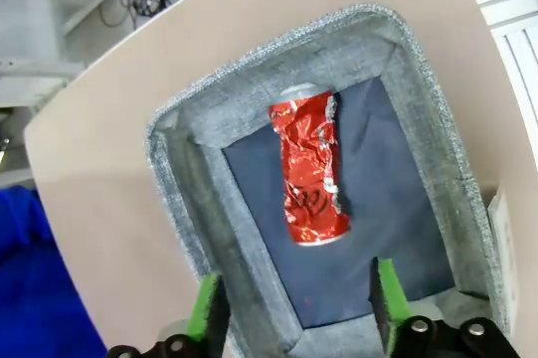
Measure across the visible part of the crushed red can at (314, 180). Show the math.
True span ≈ 12.4 cm
Edge pixels: (299, 84), (324, 242)
Span in pixels = sqrt((324 - 299)^2 + (242 - 84)^2) = 160 px
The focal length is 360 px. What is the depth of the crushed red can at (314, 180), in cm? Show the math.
Depth = focal length * true span / span in pixels = 360 * 12.4 / 160 = 27.9 cm
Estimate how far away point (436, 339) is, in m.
0.095
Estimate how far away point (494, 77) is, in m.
0.262
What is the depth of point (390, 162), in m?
0.297
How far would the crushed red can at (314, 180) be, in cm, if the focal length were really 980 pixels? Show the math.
Depth = focal length * true span / span in pixels = 980 * 12.4 / 160 = 76.0 cm
